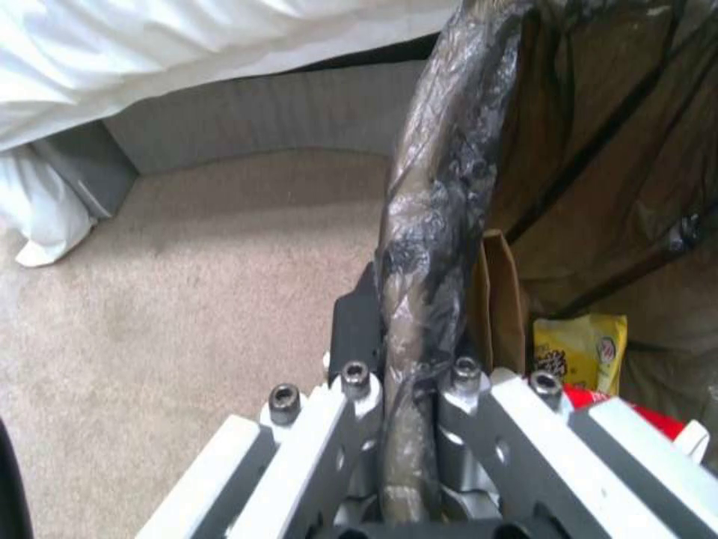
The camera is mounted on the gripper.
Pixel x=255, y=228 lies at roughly seventy centimetres from the camera.
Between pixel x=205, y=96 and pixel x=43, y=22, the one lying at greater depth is pixel x=205, y=96.
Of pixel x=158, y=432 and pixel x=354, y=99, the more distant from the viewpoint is pixel x=354, y=99.
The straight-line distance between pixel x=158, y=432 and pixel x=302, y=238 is thirty-three centimetres.
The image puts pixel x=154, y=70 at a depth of fifty centimetres.
